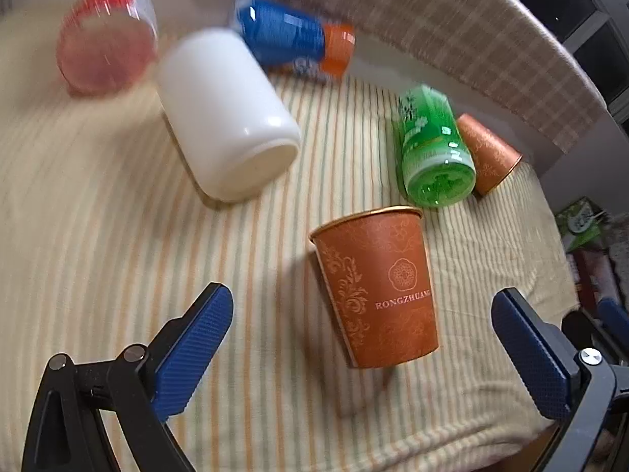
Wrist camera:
<question>Which has the larger distance to the camera, the green bottle or the striped cloth at 96,193?</question>
<answer>The green bottle</answer>
<question>is the green bottle thinner than 0.1 meters across
Write 1 for yes and 0 for no.</question>
<answer>1</answer>
<question>what depth is the orange cup at 495,158 at
A rough figure will do.</question>
<answer>~0.32 meters</answer>
